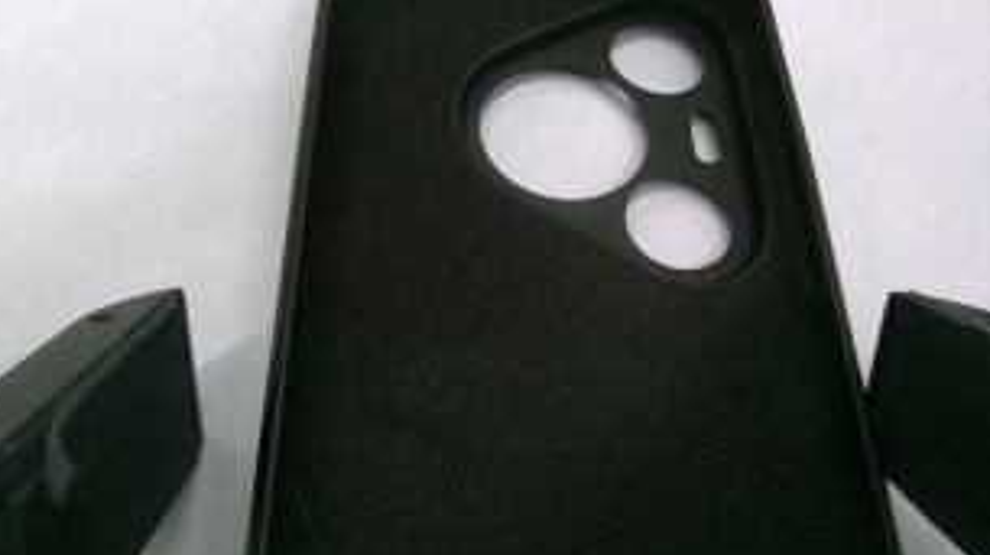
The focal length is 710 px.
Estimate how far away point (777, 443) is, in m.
0.098
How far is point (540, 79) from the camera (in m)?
0.128
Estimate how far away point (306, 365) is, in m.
0.099
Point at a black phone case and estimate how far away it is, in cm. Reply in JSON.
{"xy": [572, 514], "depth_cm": 9.2}
